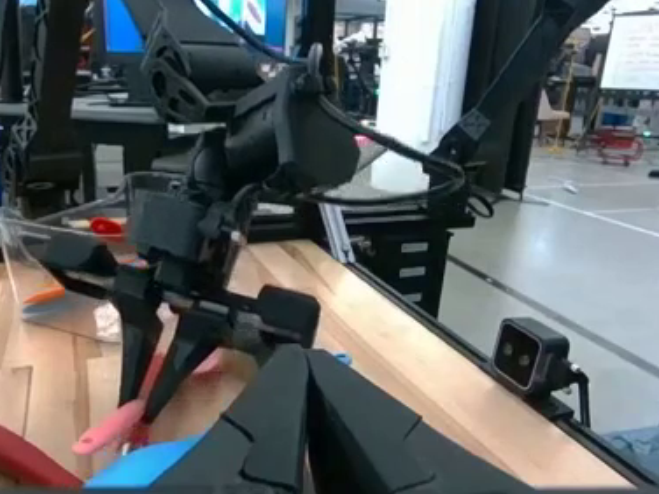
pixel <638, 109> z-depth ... 508 cm
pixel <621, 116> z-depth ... 511 cm
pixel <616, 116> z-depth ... 512 cm
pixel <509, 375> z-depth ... 46 cm
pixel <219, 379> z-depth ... 43 cm
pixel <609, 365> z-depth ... 224 cm
